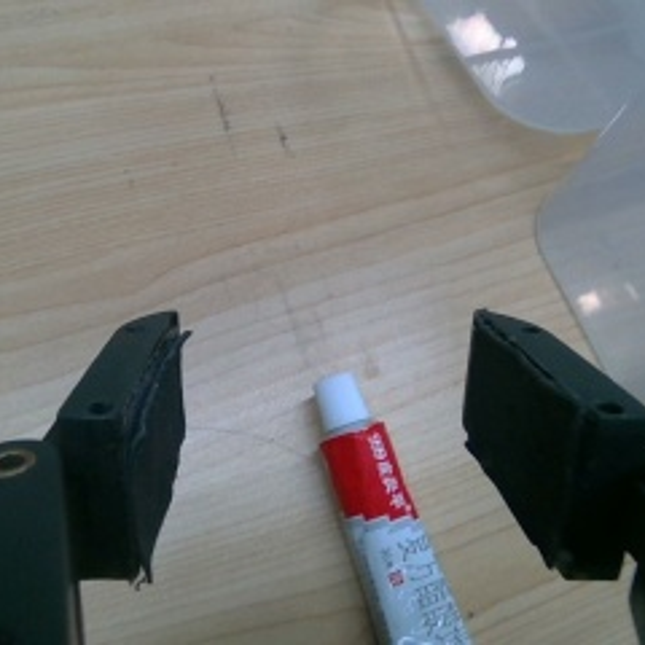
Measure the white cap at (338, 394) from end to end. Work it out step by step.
Actual size ≈ 1.7 cm
Opposite edges: (332, 374), (348, 426)
Size in pixels = √((348 − 332)² + (426 − 374)²) = 54 px
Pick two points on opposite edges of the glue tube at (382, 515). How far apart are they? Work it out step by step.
Actual size ≈ 2.0 cm
Opposite edges: (346, 530), (411, 505)
Size in pixels = √((411 − 346)² + (530 − 505)²) = 70 px
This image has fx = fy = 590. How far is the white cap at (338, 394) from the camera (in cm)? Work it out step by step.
Depth = focal length × actual size ÷ size in pixels = 590 × 1.7 ÷ 54 = 18.6 cm
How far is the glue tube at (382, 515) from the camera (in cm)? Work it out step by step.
Depth = focal length × actual size ÷ size in pixels = 590 × 2.0 ÷ 70 = 16.9 cm
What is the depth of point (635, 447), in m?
0.070
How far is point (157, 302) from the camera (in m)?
0.208
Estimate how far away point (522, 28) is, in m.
0.273
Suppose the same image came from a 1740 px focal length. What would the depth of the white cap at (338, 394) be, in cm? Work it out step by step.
Depth = focal length × actual size ÷ size in pixels = 1740 × 1.7 ÷ 54 = 54.8 cm
